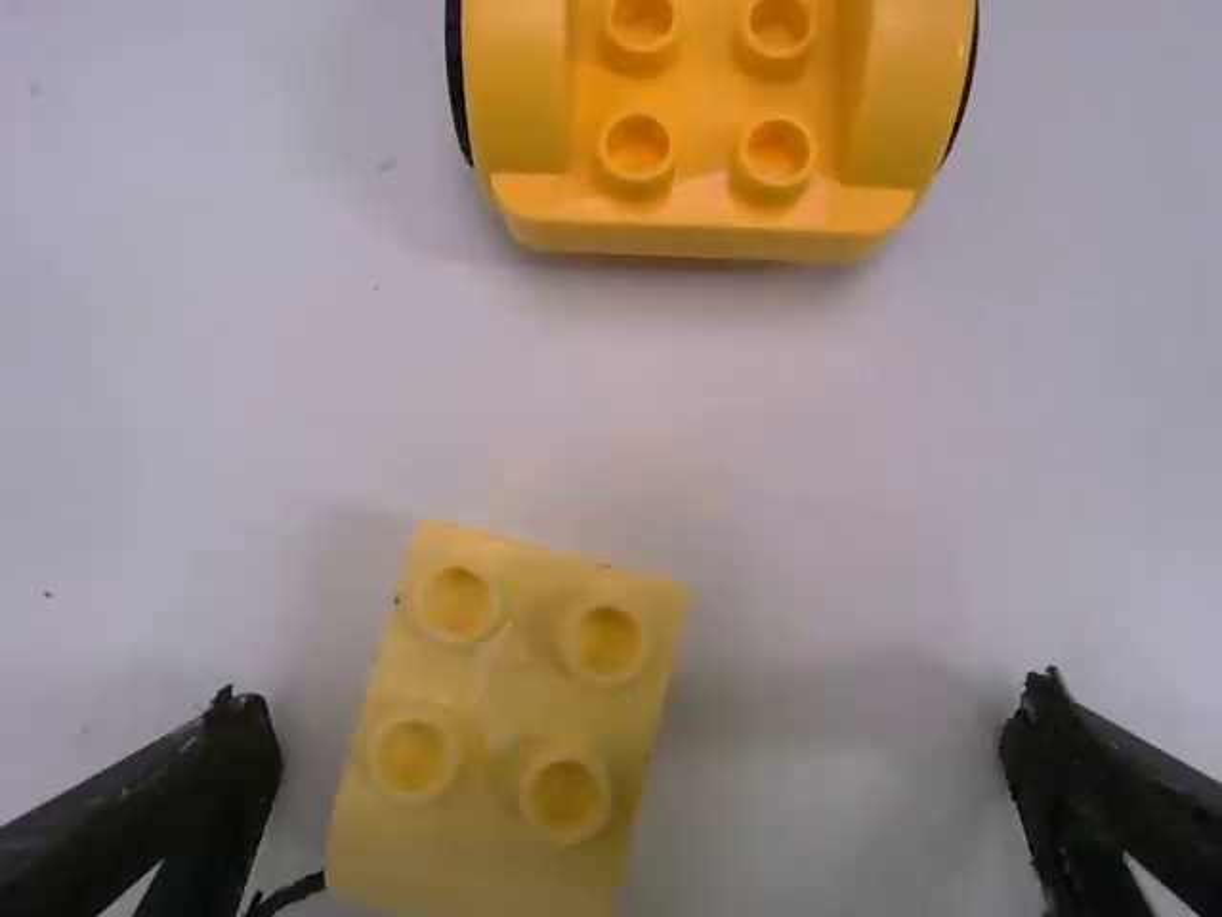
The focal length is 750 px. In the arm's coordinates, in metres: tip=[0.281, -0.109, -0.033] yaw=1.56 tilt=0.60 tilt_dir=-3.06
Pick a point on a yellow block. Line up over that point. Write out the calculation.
Yellow block: pixel (518, 728)
Going straight down, the gripper lands at: (631, 736)
Gap right in the picture ≈ -0.011 m
Gap up in the picture ≈ 0.004 m
Picture right, in the arm's axes = (cos(yaw), sin(yaw)) = (cos(1.56), sin(1.56)) = (0.011, 1.000)
Picture up, in the arm's axes = (-sin(yaw), cos(yaw)) = (-1.000, 0.011)
Move = gap right · picture right + gap up · picture up = -0.011 · (0.011, 1.000) + 0.004 · (-1.000, 0.011) = (-0.004, -0.011) m
Goal = tip + move = (0.281, -0.109) + (-0.004, -0.011) = (0.277, -0.120) m
Length of the move = √((-0.004)² + (-0.011)²) = 0.012 m
Lined up before moving (within 0.02 m)? 0.012 < 0.02, so yes
